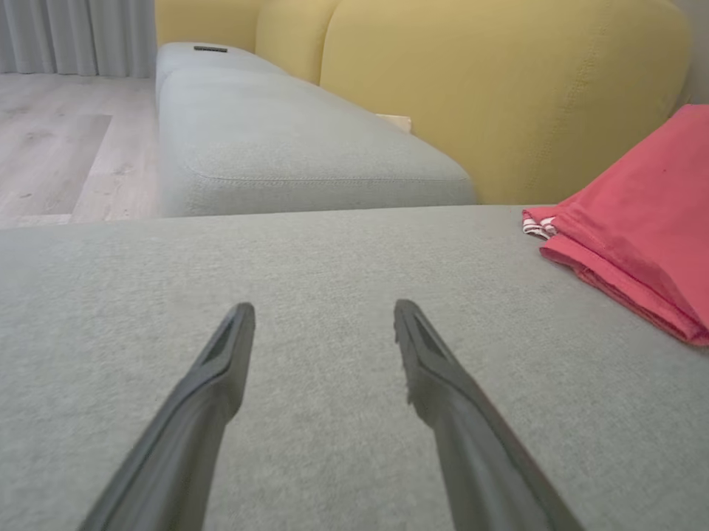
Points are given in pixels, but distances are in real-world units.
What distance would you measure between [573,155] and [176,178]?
0.675 metres

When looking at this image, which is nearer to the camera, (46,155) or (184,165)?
(184,165)

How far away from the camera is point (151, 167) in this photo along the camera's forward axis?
1341 millimetres

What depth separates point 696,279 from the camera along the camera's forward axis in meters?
0.269

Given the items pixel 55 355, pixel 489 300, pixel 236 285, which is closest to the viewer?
pixel 55 355

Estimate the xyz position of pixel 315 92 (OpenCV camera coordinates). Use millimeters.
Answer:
(-117, -518, 1089)

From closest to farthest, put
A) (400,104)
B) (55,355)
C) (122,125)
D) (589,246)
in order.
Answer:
(55,355)
(589,246)
(400,104)
(122,125)

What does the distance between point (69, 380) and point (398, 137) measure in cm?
75.4

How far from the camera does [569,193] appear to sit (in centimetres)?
71.8

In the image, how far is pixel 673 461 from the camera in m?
0.172

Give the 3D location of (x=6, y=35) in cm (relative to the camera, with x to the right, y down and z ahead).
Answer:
(-260.7, -174.7, 241.3)

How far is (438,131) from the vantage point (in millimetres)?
867

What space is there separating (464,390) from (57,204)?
129.8cm

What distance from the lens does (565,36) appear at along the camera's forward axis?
0.608 metres

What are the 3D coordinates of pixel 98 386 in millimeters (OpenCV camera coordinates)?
(-112, 53, 145)

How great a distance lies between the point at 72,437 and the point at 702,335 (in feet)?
1.207

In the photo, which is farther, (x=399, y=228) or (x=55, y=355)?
(x=399, y=228)

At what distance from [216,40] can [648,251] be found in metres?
2.725

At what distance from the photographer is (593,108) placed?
628mm

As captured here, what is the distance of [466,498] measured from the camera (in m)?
0.061

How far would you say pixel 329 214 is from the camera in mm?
370

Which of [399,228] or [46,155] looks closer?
[399,228]

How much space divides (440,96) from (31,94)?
254.7 centimetres
